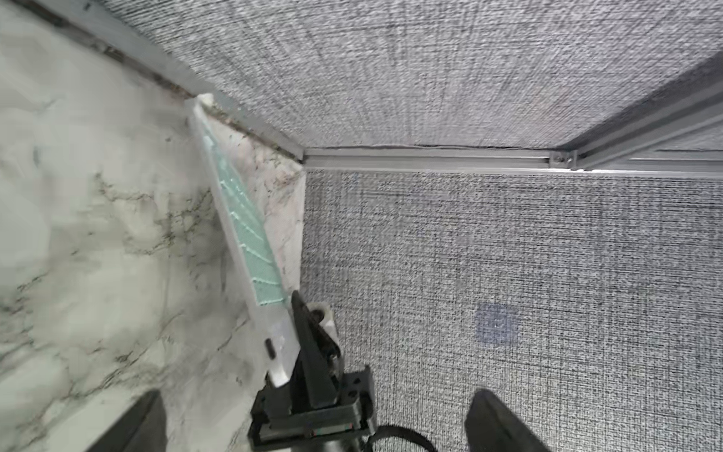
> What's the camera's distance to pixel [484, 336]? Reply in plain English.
Pixel [484, 336] sits 27.9 inches from the camera.
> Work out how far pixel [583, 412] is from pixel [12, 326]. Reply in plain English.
Pixel [583, 412] and pixel [12, 326] are 30.8 inches apart.
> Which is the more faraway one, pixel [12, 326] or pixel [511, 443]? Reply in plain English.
Given pixel [12, 326] and pixel [511, 443], the farther one from the lens is pixel [12, 326].
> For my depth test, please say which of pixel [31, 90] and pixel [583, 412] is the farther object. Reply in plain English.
When pixel [31, 90] and pixel [583, 412] are compared by camera distance, the farther is pixel [583, 412].
